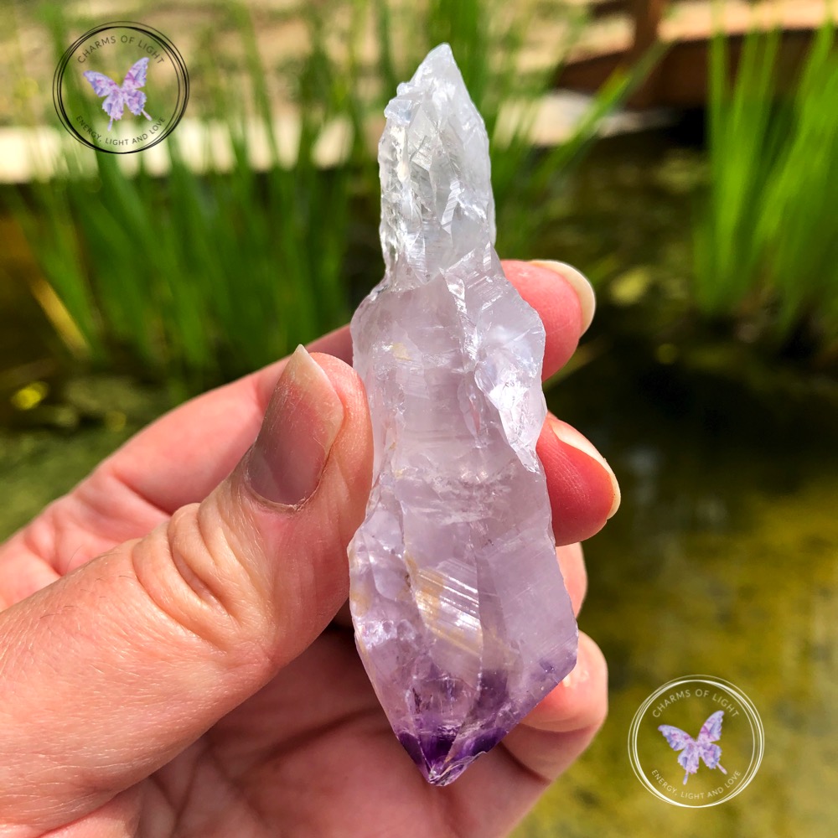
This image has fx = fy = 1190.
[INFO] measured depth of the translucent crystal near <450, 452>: 14.3 cm
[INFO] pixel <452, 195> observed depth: 15.0 cm
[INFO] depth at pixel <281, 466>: 13.9 cm
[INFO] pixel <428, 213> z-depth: 15.1 cm
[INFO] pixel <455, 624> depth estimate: 13.7 cm
